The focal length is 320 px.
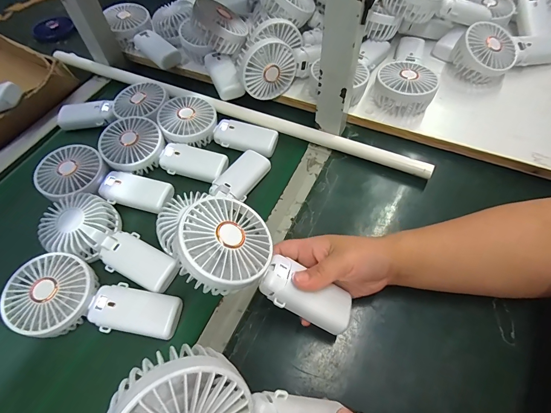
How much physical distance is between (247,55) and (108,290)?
35.4 cm

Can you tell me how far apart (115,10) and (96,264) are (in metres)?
0.466

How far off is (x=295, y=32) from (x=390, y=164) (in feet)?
0.817

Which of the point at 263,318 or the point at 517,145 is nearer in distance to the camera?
the point at 263,318

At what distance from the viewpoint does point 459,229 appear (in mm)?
327

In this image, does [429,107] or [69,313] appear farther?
[429,107]

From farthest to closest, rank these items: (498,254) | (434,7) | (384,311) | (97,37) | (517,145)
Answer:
1. (97,37)
2. (434,7)
3. (517,145)
4. (384,311)
5. (498,254)

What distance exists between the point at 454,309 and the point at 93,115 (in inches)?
22.78

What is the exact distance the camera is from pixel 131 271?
37.6 centimetres

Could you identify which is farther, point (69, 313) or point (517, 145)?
point (517, 145)

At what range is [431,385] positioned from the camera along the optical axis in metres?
0.316

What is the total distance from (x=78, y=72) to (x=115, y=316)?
18.76 inches

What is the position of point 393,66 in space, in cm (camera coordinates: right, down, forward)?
(17.7, -20.9, 48.3)

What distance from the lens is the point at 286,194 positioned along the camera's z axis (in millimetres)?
444

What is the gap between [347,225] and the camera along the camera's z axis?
1.352ft

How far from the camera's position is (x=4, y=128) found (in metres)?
0.502

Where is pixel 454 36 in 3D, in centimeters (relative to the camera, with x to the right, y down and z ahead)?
(29.9, -28.3, 53.6)

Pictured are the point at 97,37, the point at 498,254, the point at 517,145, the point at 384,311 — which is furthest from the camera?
the point at 97,37

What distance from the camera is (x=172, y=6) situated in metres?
0.580

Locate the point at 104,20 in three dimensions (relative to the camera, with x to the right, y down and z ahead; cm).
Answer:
(-28.8, -31.3, 54.2)

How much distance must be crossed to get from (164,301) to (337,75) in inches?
13.18

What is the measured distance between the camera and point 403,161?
443 millimetres

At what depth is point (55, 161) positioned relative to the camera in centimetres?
44.2
